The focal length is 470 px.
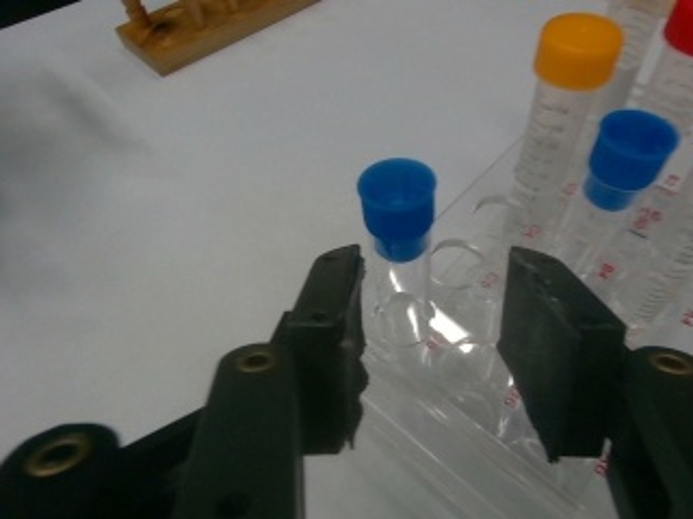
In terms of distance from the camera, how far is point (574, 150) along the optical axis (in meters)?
0.14

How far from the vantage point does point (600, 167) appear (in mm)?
101

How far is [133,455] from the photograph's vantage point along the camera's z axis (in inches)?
2.51

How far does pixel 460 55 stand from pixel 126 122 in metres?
0.23

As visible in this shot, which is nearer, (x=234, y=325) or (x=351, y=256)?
(x=351, y=256)

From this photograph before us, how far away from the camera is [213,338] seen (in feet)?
0.71

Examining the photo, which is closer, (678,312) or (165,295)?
(678,312)

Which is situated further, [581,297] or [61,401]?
[61,401]

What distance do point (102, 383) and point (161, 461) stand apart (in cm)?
16.5

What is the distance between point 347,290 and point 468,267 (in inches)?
2.66

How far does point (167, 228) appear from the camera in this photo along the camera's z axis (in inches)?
10.29

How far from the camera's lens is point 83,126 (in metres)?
0.33

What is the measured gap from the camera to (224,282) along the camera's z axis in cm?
23.4

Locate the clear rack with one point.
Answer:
[492, 390]

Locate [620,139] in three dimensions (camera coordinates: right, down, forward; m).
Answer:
(0.059, -0.026, 0.096)

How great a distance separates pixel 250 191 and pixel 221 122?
0.07m

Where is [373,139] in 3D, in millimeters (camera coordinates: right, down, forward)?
(17, -73, 286)

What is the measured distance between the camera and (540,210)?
14.7 centimetres
